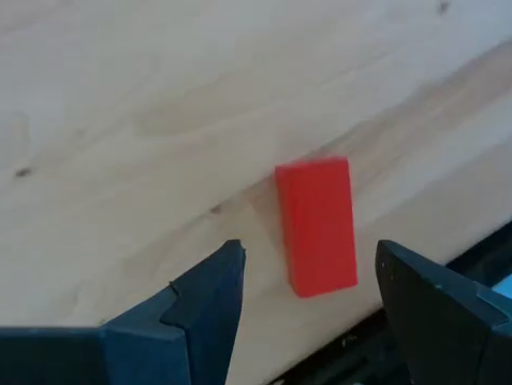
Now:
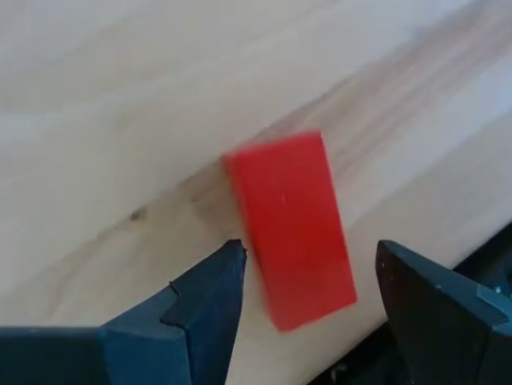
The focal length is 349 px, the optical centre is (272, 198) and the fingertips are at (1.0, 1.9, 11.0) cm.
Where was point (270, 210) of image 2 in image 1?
[307, 211]
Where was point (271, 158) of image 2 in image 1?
[311, 176]
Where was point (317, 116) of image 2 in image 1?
[346, 145]
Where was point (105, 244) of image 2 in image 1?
[192, 228]
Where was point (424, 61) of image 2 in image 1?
[427, 108]
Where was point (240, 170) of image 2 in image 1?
[286, 182]
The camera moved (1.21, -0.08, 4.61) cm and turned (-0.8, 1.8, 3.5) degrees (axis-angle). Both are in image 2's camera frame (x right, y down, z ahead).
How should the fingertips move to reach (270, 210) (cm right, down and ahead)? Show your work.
Match in image 1: (307, 211)
Lens distortion: small
Corrected for the turn = (307, 211) rotated by (0.8, -1.8, -3.5) degrees = (297, 204)
Parallax in x = 297 − 270 = 27 px
Pixels from centre = 297 − 272 = 25 px
Depth = (focal length × move right − pixels from centre × move ahead) / parallax = (349 × 1.21 − 25 × 4.61) / 27 = (422.29 − 115.25) / 27 = 307.04 / 27 = 11.4 cm
Right of the camera = (x − centre x) × depth / focal length = (270 − 272) × 11.4 / 349 = -0.1 cm
Down from the camera = (y − centre y) × depth / focal length = (210 − 198) × 11.4 / 349 = 0.4 cm
Offset = (right, down, depth) − fingertips = (-0.1, 0.4, 11.4) − (1.0, 1.9, 11.0) = (-1.1, -1.5, 0.4) cm
If I closed now, would that point be between the fingertips? maybe
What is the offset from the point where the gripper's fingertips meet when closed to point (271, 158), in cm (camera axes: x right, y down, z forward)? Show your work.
Match in image 1: (311, 176)
Lens distortion: small
Corrected for the turn = (311, 176) rotated by (0.8, -1.8, -3.5) degrees = (298, 169)
Parallax in x = 298 − 271 = 27 px
Pixels from centre = 298 − 272 = 26 px
Depth = (focal length × move right − pixels from centre × move ahead) / parallax = (349 × 1.21 − 26 × 4.61) / 27 = (422.29 − 119.86) / 27 = 302.43 / 27 = 11.2 cm
Right of the camera = (x − centre x) × depth / focal length = (271 − 272) × 11.2 / 349 = 0.0 cm
Down from the camera = (y − centre y) × depth / focal length = (158 − 198) × 11.2 / 349 = -1.3 cm
Offset = (right, down, depth) − fingertips = (0.0, -1.3, 11.2) − (1.0, 1.9, 11.0) = (-1.0, -3.2, 0.2) cm
If I closed now, would that point be between the fingertips? no
